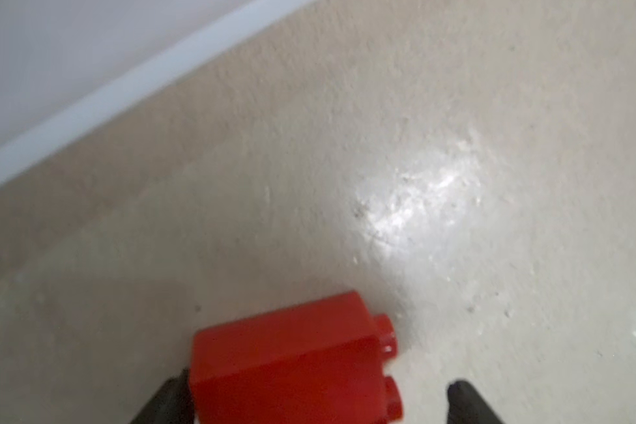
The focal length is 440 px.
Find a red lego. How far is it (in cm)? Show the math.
Location: (297, 402)
Endpoints: (200, 423), (383, 376)
Apparent span = sqrt((383 - 200)**2 + (423 - 376)**2) = 189 px
Actual span ~ 3.8 cm
Depth = focal length * actual span / apparent span = 440 * 3.8 / 189 = 8.8 cm
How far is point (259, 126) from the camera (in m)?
0.093
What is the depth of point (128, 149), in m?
0.089
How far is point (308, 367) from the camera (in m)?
0.089
